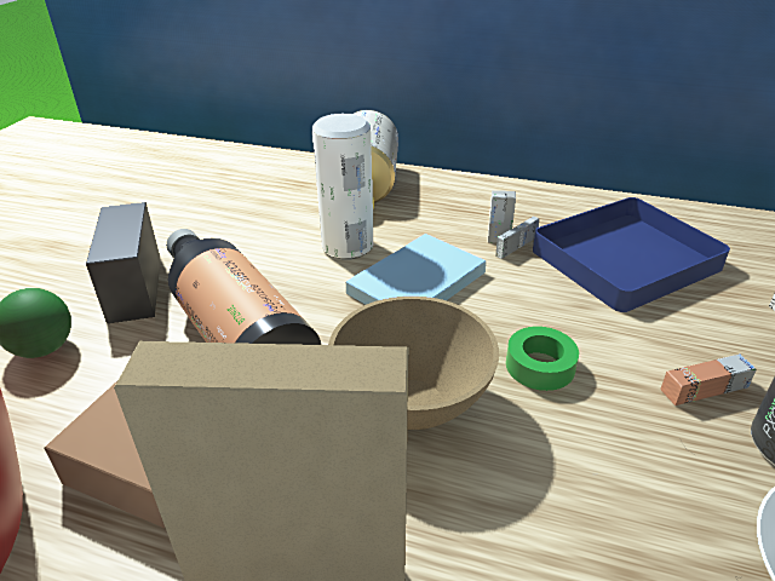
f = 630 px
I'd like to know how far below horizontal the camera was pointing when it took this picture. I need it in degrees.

36 deg

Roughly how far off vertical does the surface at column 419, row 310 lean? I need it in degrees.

16 deg

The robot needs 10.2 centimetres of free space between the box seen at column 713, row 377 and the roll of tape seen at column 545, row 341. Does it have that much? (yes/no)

no

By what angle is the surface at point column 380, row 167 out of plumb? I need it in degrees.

1 deg

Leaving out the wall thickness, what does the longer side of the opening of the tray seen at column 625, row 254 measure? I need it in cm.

14.0 centimetres

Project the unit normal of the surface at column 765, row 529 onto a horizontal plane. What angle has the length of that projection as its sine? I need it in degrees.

55 deg

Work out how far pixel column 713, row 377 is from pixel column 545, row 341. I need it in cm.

12.3 centimetres

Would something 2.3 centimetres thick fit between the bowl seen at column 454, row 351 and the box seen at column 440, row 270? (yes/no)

yes

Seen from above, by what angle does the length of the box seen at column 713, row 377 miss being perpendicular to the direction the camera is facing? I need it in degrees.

16 deg

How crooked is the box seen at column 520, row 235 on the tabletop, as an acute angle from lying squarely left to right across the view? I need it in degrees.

44 deg

